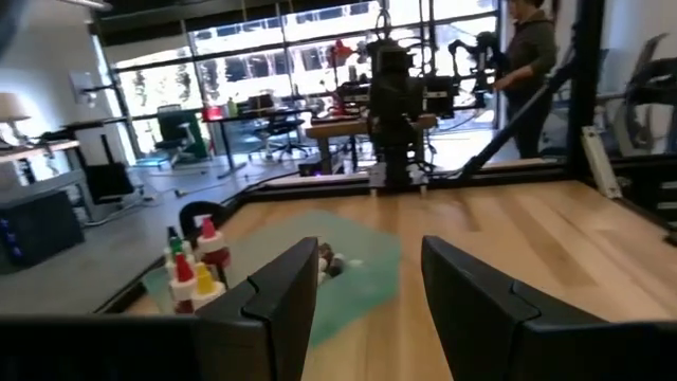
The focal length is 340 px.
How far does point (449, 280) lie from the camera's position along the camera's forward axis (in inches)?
3.25

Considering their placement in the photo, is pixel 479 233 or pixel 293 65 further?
pixel 293 65

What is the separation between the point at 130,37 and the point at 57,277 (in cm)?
333.1

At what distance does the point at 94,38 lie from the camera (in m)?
3.90

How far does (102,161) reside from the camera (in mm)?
3742

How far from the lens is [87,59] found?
379.8 cm

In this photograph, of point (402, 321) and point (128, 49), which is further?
point (128, 49)

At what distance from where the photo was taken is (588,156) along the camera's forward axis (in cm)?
64.8

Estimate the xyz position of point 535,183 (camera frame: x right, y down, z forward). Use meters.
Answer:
(0.405, -0.022, 0.708)

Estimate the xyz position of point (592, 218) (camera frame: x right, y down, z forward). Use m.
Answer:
(0.391, 0.038, 0.526)

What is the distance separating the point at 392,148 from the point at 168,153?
4.80m

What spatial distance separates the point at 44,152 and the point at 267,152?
2317 millimetres

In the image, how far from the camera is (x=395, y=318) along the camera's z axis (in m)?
0.37

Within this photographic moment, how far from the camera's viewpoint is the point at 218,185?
4032mm

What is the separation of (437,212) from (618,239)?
0.26m

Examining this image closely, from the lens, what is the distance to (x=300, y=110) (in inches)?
166.73

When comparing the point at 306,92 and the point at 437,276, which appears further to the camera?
the point at 306,92
